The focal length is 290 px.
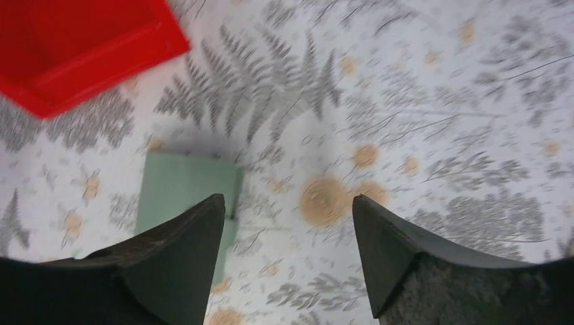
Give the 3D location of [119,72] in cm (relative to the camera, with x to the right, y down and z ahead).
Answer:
(-12.1, -6.7, 20.6)

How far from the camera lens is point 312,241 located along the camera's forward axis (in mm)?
266

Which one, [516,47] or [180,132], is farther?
[516,47]

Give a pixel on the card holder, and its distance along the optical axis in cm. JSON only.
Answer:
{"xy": [179, 189], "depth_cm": 24.5}

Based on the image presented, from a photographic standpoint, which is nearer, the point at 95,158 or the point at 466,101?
the point at 95,158

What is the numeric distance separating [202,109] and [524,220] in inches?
12.86

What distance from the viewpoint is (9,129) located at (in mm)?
231

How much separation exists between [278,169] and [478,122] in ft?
0.64

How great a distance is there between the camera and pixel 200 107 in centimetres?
24.6

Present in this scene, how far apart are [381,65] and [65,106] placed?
0.822 ft

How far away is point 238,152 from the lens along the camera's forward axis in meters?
0.25

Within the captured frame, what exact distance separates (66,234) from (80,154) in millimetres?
68

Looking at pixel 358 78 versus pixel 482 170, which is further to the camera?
pixel 482 170

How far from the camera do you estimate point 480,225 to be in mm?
283

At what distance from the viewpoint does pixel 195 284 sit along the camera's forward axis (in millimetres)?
106

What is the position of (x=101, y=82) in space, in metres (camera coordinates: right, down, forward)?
(-0.134, -0.059, 0.206)

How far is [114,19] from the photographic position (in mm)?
230

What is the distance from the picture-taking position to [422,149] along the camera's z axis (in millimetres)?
270
